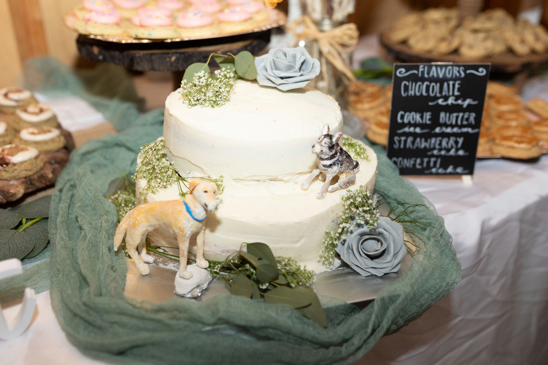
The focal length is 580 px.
Among the yellow dog figurine at 173,220 and the black and white dog figurine at 332,164, which one is larger lengthwise?
Answer: the yellow dog figurine
Do you know how wide the baby's breath sprig at 162,172 is?
Answer: 96 millimeters
Judging by the image, how wide do you think the two-tier white wedding cake at 259,168 is?
Answer: 209 millimeters
how far between the black and white dog figurine at 332,164 and the two-tier white wedding cake at 259,168
Answer: 74 millimeters
